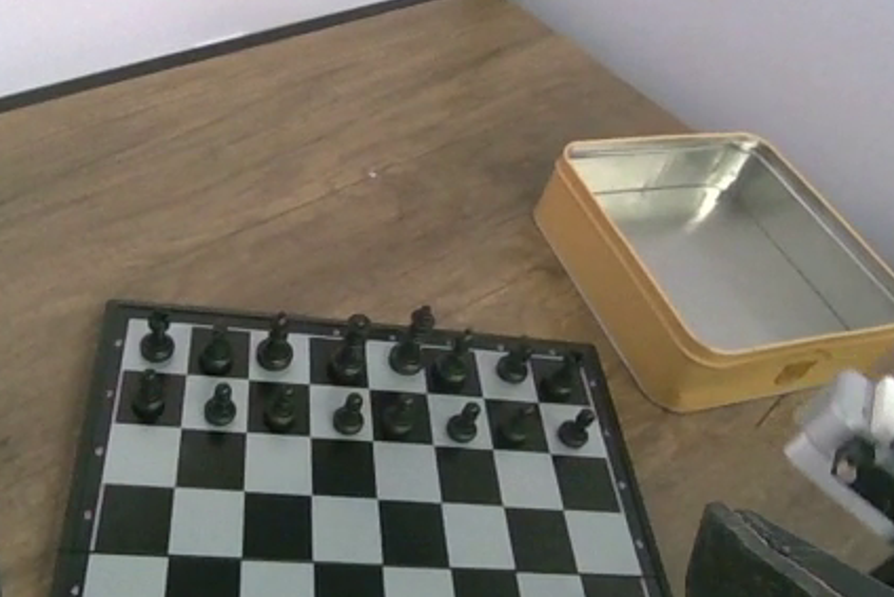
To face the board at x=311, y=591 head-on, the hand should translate 1.3 cm to the left and 20.6 cm down.
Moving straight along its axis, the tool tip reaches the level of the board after 19.1 cm.
